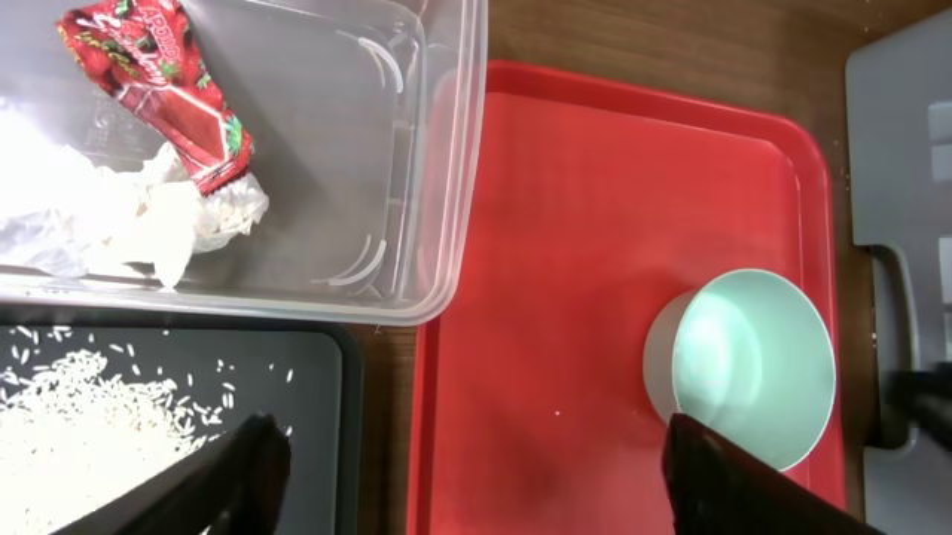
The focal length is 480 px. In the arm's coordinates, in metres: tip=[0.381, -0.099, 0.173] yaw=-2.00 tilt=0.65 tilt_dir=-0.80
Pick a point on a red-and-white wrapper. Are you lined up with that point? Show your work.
Red-and-white wrapper: at (156, 82)
Spot straight below the gripper: (389, 372)
Gap right in the image ≈ -0.118 m
Gap up in the image ≈ 0.140 m
Image right, in the arm's axes = (cos(yaw), sin(yaw)) = (cos(-2.00), sin(-2.00)) = (-0.416, -0.909)
Image up, in the arm's axes = (-sin(yaw), cos(yaw)) = (0.909, -0.416)
Move = gap right × image right + gap up × image up = -0.118 × (-0.416, -0.909) + 0.140 × (0.909, -0.416) = (0.176, 0.049) m
Goal = tip + move = (0.381, -0.099) + (0.176, 0.049) = (0.557, -0.050) m
Distance to move = √(0.176² + 0.049²) = 0.183 m
Lined up (within 0.02 m)? 0.183 ≥ 0.02, so no
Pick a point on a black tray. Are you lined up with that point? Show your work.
Black tray: at (322, 370)
Spot straight below the gripper: (389, 372)
Gap right in the image ≈ -0.036 m
Gap up in the image ≈ 0.002 m
Image right, in the arm's axes = (cos(yaw), sin(yaw)) = (cos(-2.00), sin(-2.00)) = (-0.416, -0.909)
Image up, in the arm's axes = (-sin(yaw), cos(yaw)) = (0.909, -0.416)
Move = gap right × image right + gap up × image up = -0.036 × (-0.416, -0.909) + 0.002 × (0.909, -0.416) = (0.017, 0.032) m
Goal = tip + move = (0.381, -0.099) + (0.017, 0.032) = (0.398, -0.067) m
Distance to move = √(0.017² + 0.032²) = 0.036 m
Lined up (within 0.02 m)? 0.036 ≥ 0.02, so no
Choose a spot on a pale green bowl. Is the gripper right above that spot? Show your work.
Pale green bowl: at (751, 369)
Spot straight below the gripper: (389, 372)
Gap right in the image ≈ 0.246 m
Gap up in the image ≈ -0.001 m
Image right, in the arm's axes = (cos(yaw), sin(yaw)) = (cos(-2.00), sin(-2.00)) = (-0.416, -0.909)
Image up, in the arm's axes = (-sin(yaw), cos(yaw)) = (0.909, -0.416)
Move = gap right × image right + gap up × image up = 0.246 × (-0.416, -0.909) + (-0.001) × (0.909, -0.416) = (-0.103, -0.223) m
Goal = tip + move = (0.381, -0.099) + (-0.103, -0.223) = (0.278, -0.322) m
Distance to move = √((-0.103)² + (-0.223)²) = 0.246 m
Lined up (within 0.02 m)? 0.246 ≥ 0.02, so no
